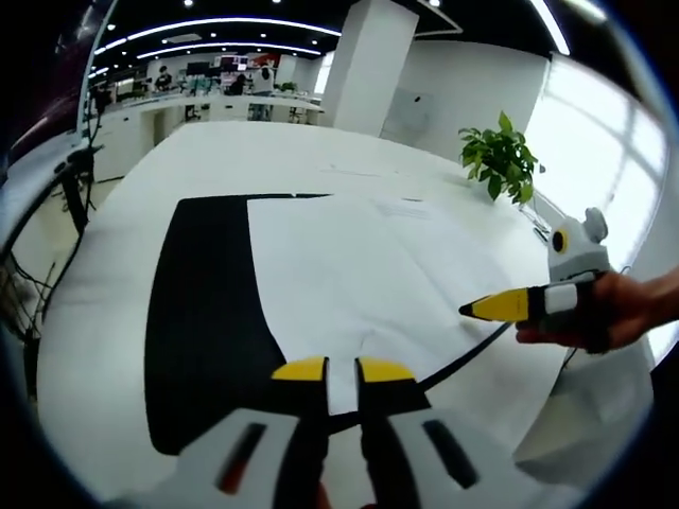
- Range to point (421, 105), in millimetres? No need to be exact. Reply in plain English.
- The estimated depth of point (421, 105) from the camera is 2576 mm.
- What's the depth of point (495, 387) in this frame, in millimetres? No need to be exact. Reply in plain English.
- The camera's distance to point (495, 387) comes out to 163 mm.
- Is the distance from the camera to point (492, 123) smaller than the distance from the camera to point (253, 191)?
- No.
- Which one is closer to the lens, point (342, 368) or point (375, 122), in this image? Reply in plain English.
- Measured from the camera, the closer of point (342, 368) and point (375, 122) is point (342, 368).
